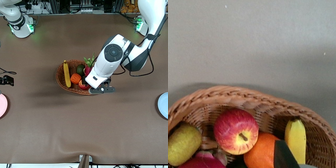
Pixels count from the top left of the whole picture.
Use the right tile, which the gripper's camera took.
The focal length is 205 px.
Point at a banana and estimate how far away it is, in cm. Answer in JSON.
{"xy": [296, 139], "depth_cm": 34.4}
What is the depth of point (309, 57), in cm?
39.0
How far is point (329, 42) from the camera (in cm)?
39.2
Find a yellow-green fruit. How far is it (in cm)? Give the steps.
Pixel: (182, 144)
Opposite edges: (170, 134), (193, 154)
Size in the image = sqrt((193 - 170)**2 + (154 - 134)**2) = 30 px
Physical size ~ 4.7 cm
Depth = focal length * physical size / size in the image = 205 * 4.7 / 30 = 32.1 cm
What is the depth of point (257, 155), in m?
0.328
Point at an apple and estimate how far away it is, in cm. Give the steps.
Pixel: (236, 130)
Opposite edges: (215, 121), (256, 141)
Size in the image = sqrt((256 - 215)**2 + (141 - 121)**2) = 46 px
Physical size ~ 7.3 cm
Depth = focal length * physical size / size in the image = 205 * 7.3 / 46 = 32.5 cm
